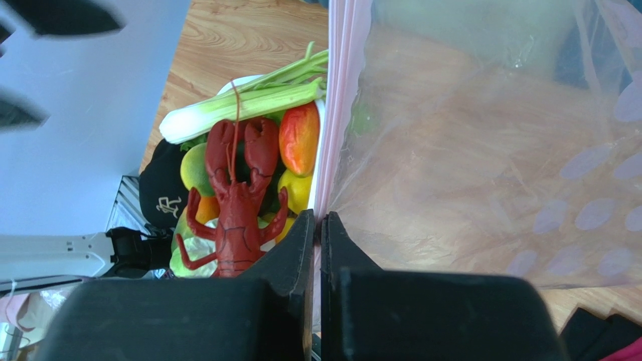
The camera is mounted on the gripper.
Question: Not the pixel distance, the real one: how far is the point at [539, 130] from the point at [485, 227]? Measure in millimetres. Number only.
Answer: 119

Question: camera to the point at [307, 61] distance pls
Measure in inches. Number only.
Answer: 16.1

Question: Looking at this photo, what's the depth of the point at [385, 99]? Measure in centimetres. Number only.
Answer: 42.9

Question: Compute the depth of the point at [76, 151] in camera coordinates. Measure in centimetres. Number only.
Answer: 76.2

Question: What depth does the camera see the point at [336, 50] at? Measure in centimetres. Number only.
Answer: 11.9

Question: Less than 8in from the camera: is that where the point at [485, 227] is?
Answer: No.

